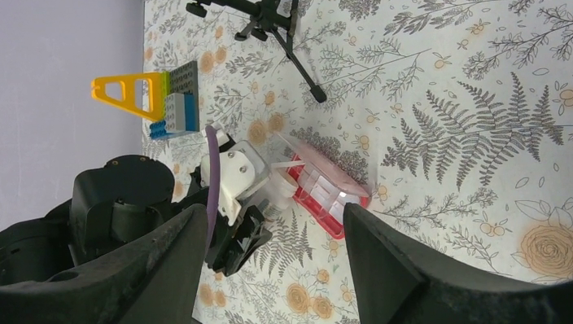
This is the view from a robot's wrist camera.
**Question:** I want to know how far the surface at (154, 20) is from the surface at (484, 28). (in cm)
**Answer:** 64.8 centimeters.

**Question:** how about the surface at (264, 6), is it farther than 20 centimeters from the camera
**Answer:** Yes.

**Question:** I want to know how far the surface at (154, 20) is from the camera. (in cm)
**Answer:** 74.1 centimeters.

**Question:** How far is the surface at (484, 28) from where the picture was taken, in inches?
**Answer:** 12.6 inches.

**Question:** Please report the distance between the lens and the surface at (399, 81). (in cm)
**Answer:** 37.5 centimeters.

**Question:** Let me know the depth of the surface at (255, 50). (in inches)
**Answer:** 20.6 inches.

